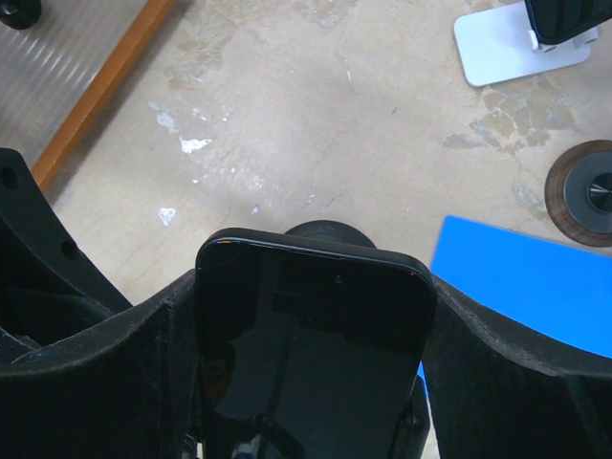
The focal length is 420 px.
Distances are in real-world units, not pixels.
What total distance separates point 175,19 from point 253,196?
0.617ft

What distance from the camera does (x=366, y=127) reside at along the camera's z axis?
1.249ft

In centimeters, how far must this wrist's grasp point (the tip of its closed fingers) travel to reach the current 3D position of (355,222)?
23.4

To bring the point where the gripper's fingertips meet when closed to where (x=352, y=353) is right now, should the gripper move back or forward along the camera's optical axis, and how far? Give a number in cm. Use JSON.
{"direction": "back", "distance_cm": 2.3}

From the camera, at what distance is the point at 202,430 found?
146mm

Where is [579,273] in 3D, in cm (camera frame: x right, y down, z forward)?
(23.8, 3.9, 35.1)

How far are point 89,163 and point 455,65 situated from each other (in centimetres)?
35.7

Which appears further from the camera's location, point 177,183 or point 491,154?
point 177,183

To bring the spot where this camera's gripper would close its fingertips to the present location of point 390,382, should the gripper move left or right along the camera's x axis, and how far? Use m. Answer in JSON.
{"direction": "right", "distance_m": 0.024}

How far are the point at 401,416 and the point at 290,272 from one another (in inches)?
2.40

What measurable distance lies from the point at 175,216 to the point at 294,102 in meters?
0.15

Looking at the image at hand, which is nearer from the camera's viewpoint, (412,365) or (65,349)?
(65,349)

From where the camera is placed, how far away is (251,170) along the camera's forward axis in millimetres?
389

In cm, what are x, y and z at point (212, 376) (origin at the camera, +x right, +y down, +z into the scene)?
(-3.1, 4.8, 13.6)

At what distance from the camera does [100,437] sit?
0.241 ft

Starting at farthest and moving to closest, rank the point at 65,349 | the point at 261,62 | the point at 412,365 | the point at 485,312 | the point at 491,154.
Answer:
the point at 261,62 → the point at 491,154 → the point at 412,365 → the point at 485,312 → the point at 65,349

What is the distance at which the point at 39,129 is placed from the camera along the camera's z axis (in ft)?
1.33

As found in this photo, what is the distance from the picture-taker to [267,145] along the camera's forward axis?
1.276 ft

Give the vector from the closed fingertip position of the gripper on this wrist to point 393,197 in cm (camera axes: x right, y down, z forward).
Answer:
(7.7, -4.7, 22.6)

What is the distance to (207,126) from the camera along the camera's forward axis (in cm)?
39.5

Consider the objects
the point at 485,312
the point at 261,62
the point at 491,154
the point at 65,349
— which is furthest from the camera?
the point at 261,62

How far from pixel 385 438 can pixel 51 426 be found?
10.6cm

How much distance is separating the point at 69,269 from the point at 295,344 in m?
0.09

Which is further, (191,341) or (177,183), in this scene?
(177,183)

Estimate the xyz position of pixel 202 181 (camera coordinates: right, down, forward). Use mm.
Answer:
(-97, -45, 393)

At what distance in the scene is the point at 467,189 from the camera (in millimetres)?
369

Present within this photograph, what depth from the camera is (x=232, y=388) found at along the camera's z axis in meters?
0.14
